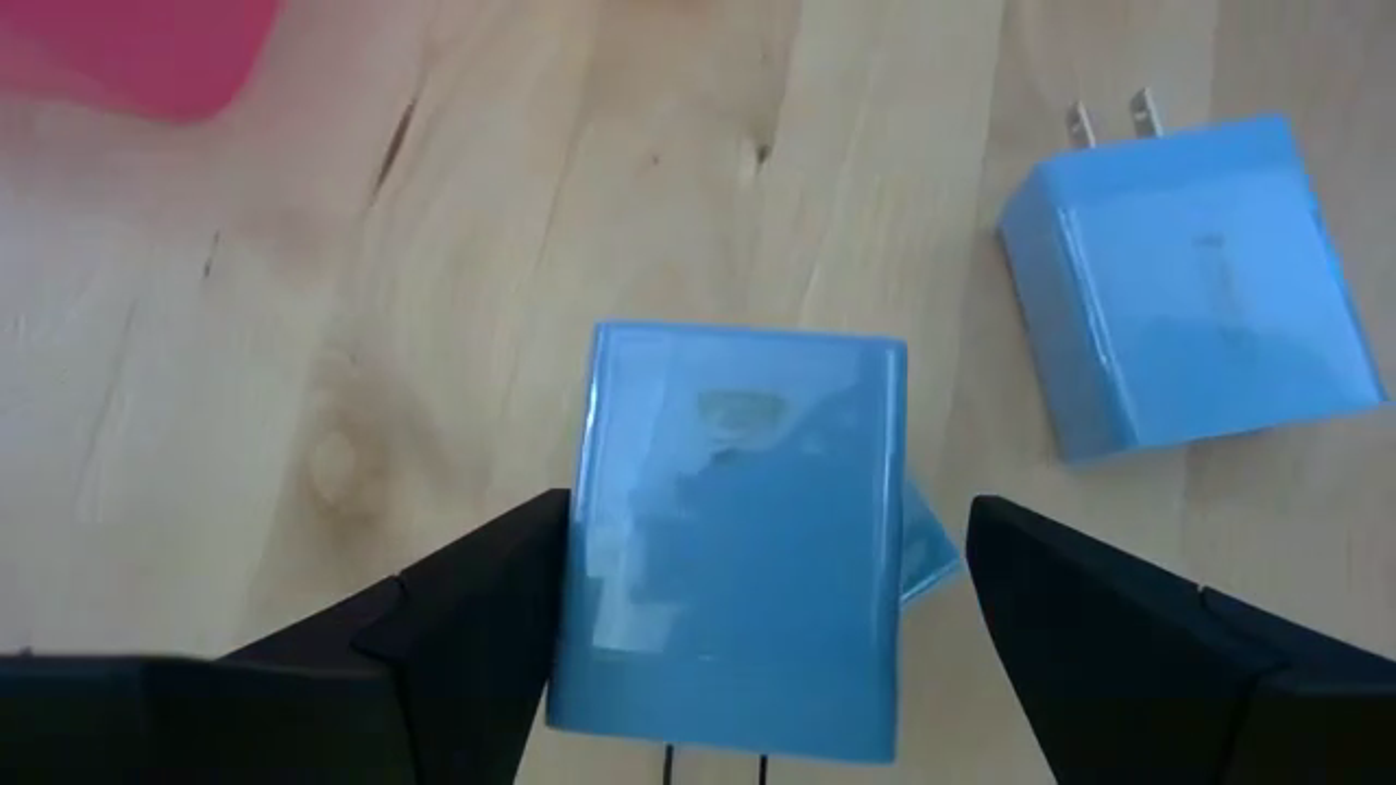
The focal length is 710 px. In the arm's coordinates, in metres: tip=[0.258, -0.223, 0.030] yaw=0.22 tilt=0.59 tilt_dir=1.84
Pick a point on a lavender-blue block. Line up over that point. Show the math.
Lavender-blue block: pixel (731, 544)
Spot straight below the gripper: (769, 522)
Offset right in the image ~ -0.006 m
Offset up in the image ~ -0.004 m
Image right, in the arm's axes = (cos(yaw), sin(yaw)) = (cos(0.22), sin(0.22)) = (0.976, 0.218)
Image up, in the arm's axes = (-sin(yaw), cos(yaw)) = (-0.218, 0.976)
Move = offset right * image right + offset up * image up = -0.006 * (0.976, 0.218) + (-0.004) * (-0.218, 0.976) = (-0.005, -0.005) m
Goal = tip + move = (0.258, -0.223) + (-0.005, -0.005) = (0.253, -0.228) m
Length of the move = sqrt((-0.005)**2 + (-0.005)**2) = 0.007 m
Lined up to begin with (within 0.02 m)? 0.007 < 0.02, so yes
